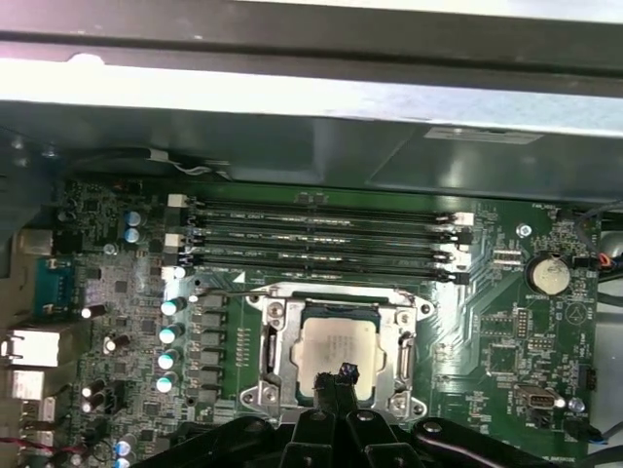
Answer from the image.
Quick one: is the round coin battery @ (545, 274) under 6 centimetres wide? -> Yes
